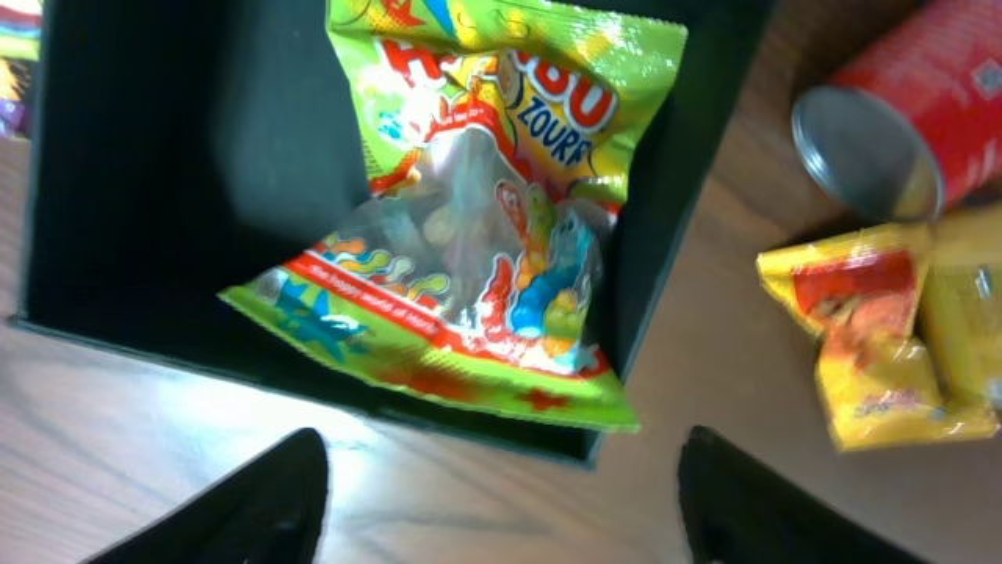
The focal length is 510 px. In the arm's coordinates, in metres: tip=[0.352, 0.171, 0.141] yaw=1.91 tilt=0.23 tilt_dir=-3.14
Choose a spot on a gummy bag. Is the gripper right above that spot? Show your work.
Gummy bag: pixel (509, 91)
Spot straight below the gripper: (480, 338)
Error right in the picture ≈ 0.012 m
Error up in the picture ≈ 0.082 m
Picture right, in the arm's axes = (cos(yaw), sin(yaw)) = (cos(1.91), sin(1.91)) = (-0.333, 0.943)
Picture up, in the arm's axes = (-sin(yaw), cos(yaw)) = (-0.943, -0.333)
Move = error right × picture right + error up × picture up = 0.012 × (-0.333, 0.943) + 0.082 × (-0.943, -0.333) = (-0.081, -0.016) m
Target = tip + move = (0.352, 0.171) + (-0.081, -0.016) = (0.271, 0.155) m
Length of the move = √((-0.081)² + (-0.016)²) = 0.083 m
Lined up (within 0.02 m)? 0.083 ≥ 0.02, so no
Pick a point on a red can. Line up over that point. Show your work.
Red can: pixel (899, 126)
Spot straight below the gripper: (480, 338)
Error right in the picture ≈ 0.146 m
Error up in the picture ≈ 0.071 m
Picture right, in the arm's axes = (cos(yaw), sin(yaw)) = (cos(1.91), sin(1.91)) = (-0.333, 0.943)
Picture up, in the arm's axes = (-sin(yaw), cos(yaw)) = (-0.943, -0.333)
Move = error right × picture right + error up × picture up = 0.146 × (-0.333, 0.943) + 0.071 × (-0.943, -0.333) = (-0.116, 0.114) m
Target = tip + move = (0.352, 0.171) + (-0.116, 0.114) = (0.236, 0.285) m
Length of the move = √((-0.116)² + 0.114²) = 0.163 m
Lined up before moving (within 0.02 m)? 0.163 ≥ 0.02, so no
